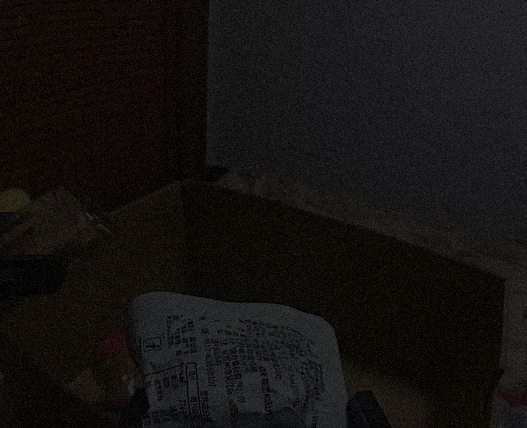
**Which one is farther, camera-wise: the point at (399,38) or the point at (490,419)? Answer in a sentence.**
The point at (399,38) is deeper.

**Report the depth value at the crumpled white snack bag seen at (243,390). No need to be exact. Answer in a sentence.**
The camera is 4 inches from the crumpled white snack bag seen at (243,390).

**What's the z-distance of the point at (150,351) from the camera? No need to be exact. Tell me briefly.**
Roughly 4 inches.

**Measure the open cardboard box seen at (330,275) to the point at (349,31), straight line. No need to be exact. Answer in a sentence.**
The distance is about 70 inches.

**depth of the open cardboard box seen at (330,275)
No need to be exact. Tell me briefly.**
13 inches or so.

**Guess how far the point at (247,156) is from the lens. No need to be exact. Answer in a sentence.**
The depth is 92 inches.

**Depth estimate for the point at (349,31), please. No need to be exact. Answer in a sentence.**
I'd say 72 inches.

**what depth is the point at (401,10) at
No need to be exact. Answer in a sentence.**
Its depth is about 66 inches.

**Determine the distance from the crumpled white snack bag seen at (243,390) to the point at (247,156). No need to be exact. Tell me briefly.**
Around 90 inches, point to point.

